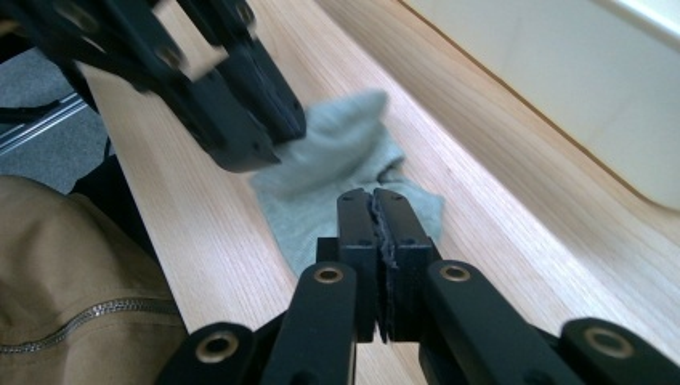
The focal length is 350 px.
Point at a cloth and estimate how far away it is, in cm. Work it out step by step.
Position in the image: (348, 156)
Edge pixels: (268, 220), (403, 159)
Span in the image = √((403 - 268)² + (220 - 159)²) = 148 px
True span ≈ 8.0 cm
Distance from the camera = focal length · true span / span in the image = 350 · 8.0 / 148 = 18.9 cm
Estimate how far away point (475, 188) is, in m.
0.181
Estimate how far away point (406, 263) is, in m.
0.061
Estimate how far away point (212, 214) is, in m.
0.201
